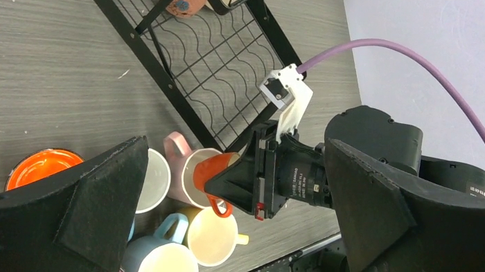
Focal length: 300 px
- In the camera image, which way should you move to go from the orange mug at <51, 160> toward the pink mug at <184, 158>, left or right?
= right
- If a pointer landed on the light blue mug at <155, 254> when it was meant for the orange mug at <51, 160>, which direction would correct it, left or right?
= left
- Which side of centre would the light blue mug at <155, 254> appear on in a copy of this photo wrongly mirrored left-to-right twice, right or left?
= left
